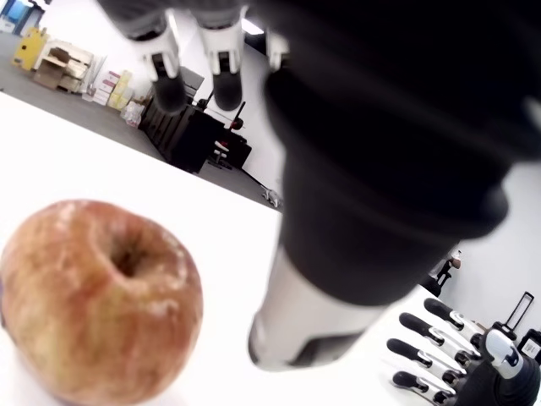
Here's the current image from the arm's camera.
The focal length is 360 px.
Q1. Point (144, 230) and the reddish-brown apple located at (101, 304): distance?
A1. 0.035 m

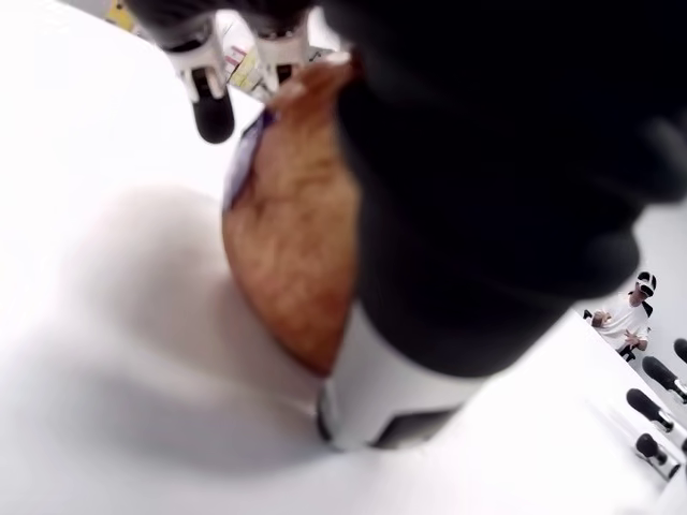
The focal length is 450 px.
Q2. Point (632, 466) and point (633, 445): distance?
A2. 0.021 m

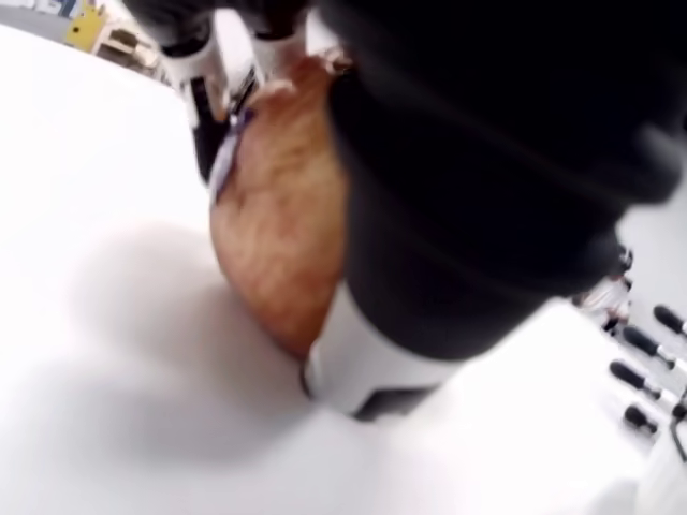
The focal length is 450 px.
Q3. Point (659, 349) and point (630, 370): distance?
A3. 0.026 m

